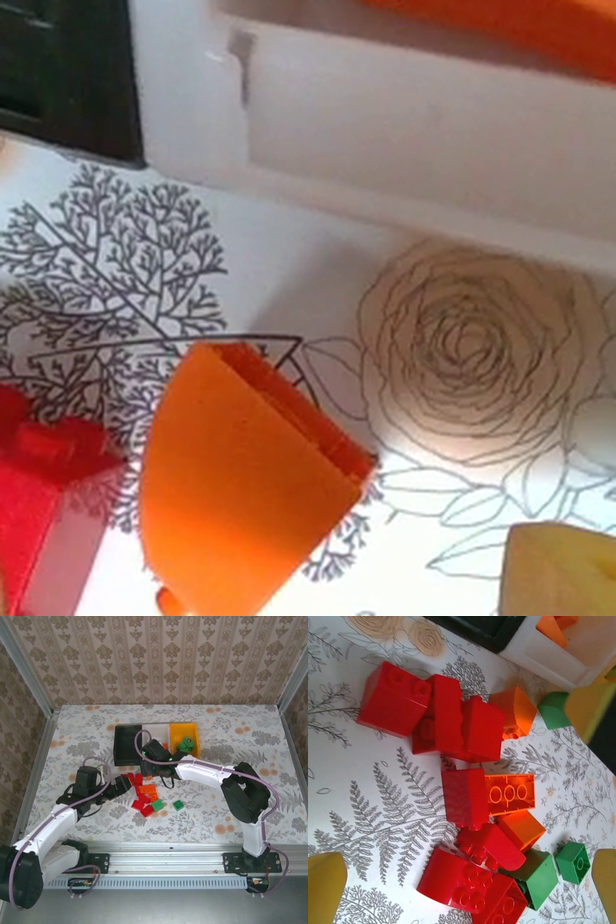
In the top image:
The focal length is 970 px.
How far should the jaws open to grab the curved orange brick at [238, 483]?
36 millimetres.
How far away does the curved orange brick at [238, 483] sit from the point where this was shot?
134 millimetres.
